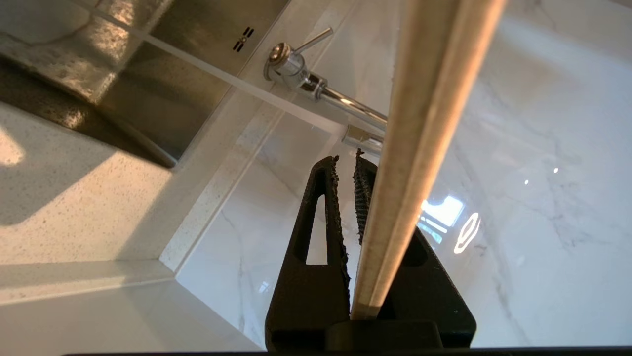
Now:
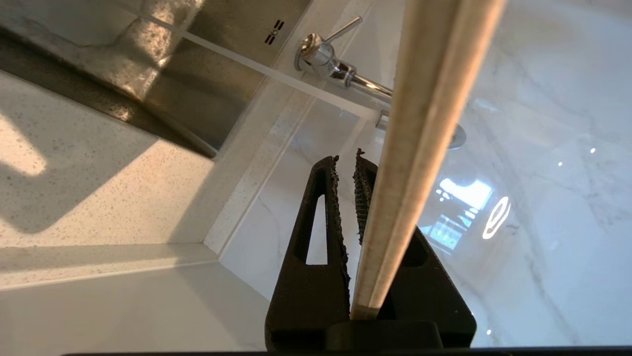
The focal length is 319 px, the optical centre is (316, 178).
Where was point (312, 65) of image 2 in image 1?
[282, 74]
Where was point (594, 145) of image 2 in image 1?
[558, 166]
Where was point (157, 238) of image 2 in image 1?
[103, 254]
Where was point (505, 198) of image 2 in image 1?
[476, 214]
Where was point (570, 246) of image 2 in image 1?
[536, 268]
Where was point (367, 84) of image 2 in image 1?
[339, 98]
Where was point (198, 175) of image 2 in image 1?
[153, 186]
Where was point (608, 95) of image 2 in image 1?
[571, 118]
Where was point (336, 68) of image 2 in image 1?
[307, 79]
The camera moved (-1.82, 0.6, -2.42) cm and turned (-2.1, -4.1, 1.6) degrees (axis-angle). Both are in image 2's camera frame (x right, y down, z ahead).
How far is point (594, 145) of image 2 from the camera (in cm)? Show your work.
In image 1: (558, 166)
Lens distortion: small
Without the rotation = (558, 166) rotated by (2.1, 4.1, -1.6) degrees = (596, 146)
Disparity in x = 596 - 594 = 2 px, too small to triangulate
Depth by eye ≈ 52.2 cm
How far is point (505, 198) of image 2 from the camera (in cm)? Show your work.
In image 1: (476, 214)
Lens distortion: small
Without the rotation = (476, 214) rotated by (2.1, 4.1, -1.6) degrees = (506, 198)
Disparity in x = 506 - 505 = 1 px, too small to triangulate
Depth by eye ≈ 54.0 cm
